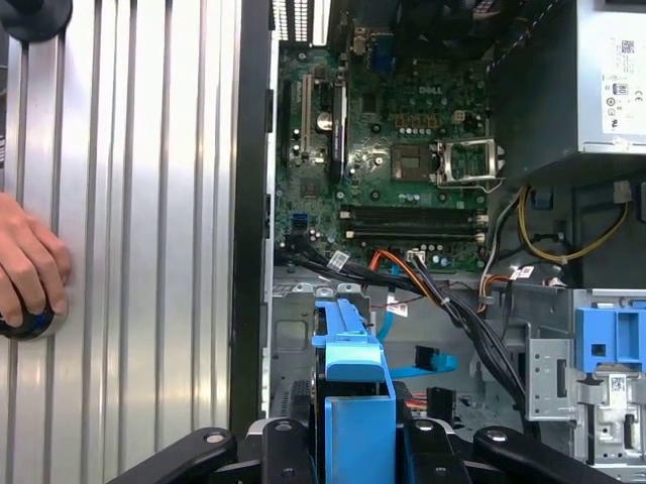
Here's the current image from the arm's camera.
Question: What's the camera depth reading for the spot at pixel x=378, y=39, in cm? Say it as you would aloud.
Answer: forty-two centimetres

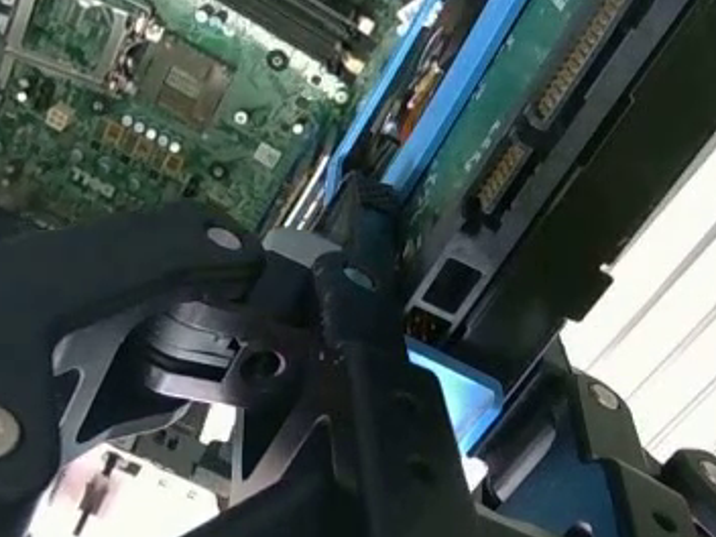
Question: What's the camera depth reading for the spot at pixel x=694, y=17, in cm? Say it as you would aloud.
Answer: ten centimetres

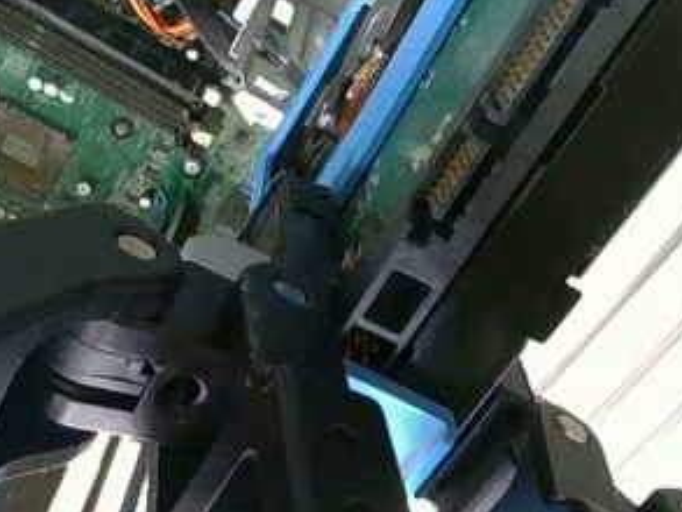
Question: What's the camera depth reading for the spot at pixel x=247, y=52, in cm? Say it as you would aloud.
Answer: thirty-one centimetres

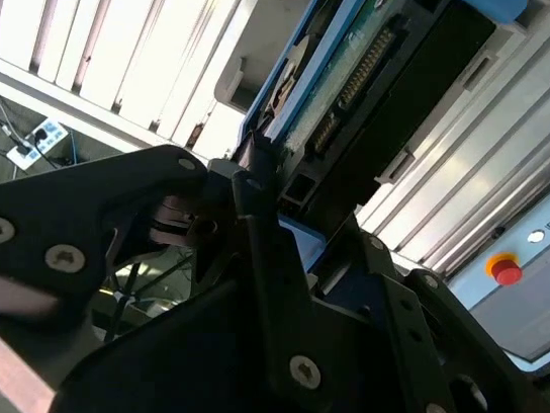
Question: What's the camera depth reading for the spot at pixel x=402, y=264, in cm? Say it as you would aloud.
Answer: fifty-one centimetres

